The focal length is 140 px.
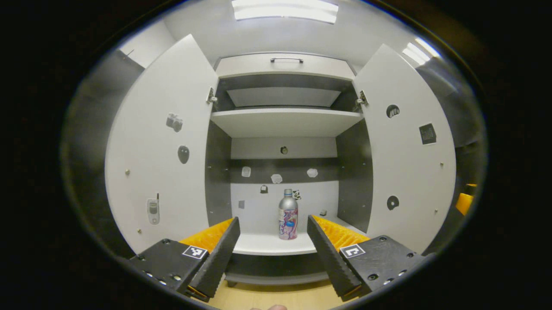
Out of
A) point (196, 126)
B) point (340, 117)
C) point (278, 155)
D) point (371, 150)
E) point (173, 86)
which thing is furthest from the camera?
point (278, 155)

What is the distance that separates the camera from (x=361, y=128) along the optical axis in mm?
372

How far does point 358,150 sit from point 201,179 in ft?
1.530

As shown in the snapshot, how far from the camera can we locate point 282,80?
390 mm

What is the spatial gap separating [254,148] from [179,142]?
1.211 feet

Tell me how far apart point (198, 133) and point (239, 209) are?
0.398m

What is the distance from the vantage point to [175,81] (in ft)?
0.527

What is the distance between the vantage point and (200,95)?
0.259m

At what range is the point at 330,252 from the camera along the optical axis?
7.1 cm

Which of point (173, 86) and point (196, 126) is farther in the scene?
point (196, 126)

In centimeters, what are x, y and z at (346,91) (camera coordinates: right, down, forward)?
(26.4, -27.9, 40.9)

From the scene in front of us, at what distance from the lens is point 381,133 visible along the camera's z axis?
0.266 m

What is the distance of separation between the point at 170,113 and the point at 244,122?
256 mm

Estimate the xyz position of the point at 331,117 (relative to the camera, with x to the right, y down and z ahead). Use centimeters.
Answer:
(17.0, -13.7, 37.7)

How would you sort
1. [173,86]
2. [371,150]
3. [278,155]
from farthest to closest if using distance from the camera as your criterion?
[278,155], [371,150], [173,86]

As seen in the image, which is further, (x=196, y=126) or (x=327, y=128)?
(x=327, y=128)

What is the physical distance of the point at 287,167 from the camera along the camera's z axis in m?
0.555

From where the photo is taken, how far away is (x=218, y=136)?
42.8cm

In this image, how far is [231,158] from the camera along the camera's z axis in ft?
1.821

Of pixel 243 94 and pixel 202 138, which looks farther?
pixel 243 94

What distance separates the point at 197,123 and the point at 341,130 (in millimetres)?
491

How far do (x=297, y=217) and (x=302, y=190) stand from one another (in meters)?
0.187

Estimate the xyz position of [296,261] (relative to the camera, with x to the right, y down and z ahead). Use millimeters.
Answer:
(85, 479, 404)
